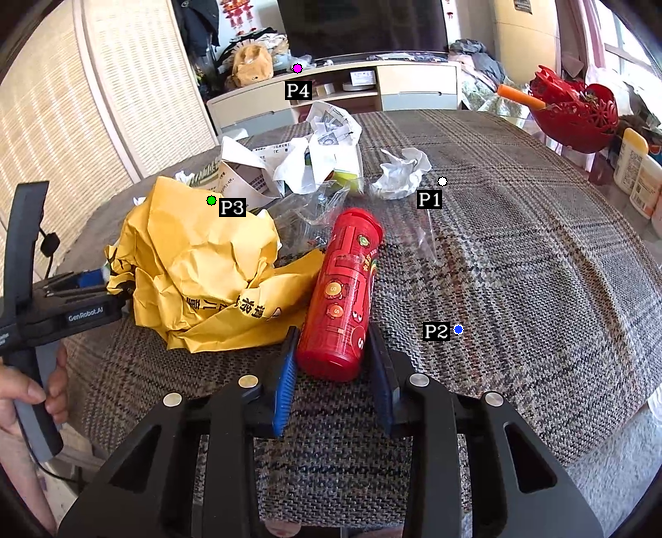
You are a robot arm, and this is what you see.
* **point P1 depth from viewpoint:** 20.8 centimeters
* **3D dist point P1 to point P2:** 15.0 centimeters
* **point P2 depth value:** 11.6 centimeters
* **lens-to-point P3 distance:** 11.1 centimeters
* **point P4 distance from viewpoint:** 107.3 centimeters
